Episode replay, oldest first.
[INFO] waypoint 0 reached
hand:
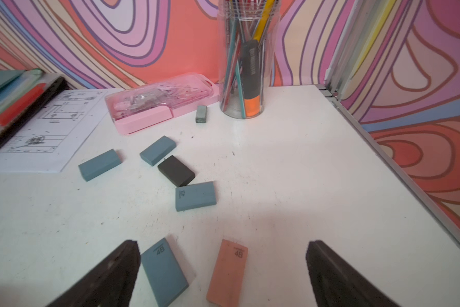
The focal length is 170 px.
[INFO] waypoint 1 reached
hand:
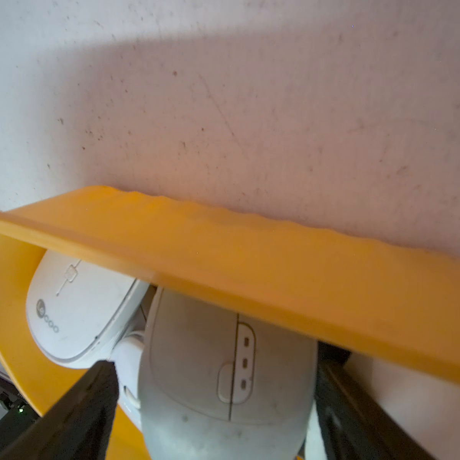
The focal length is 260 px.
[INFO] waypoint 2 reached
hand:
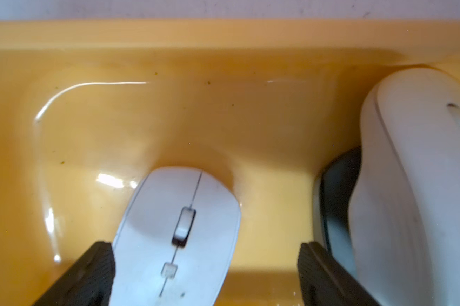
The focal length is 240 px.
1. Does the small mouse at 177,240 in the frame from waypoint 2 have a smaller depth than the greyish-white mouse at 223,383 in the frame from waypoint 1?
no
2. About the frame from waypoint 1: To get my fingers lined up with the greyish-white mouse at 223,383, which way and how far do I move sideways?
left: 0.001 m
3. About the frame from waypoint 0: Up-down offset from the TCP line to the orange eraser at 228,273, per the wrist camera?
down: 0.071 m
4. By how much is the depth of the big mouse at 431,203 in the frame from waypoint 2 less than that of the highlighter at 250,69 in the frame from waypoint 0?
0.189 m
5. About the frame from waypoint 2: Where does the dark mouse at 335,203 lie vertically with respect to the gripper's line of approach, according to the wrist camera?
up: 0.004 m
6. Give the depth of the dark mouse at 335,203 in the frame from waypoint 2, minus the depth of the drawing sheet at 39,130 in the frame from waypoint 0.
-0.169 m
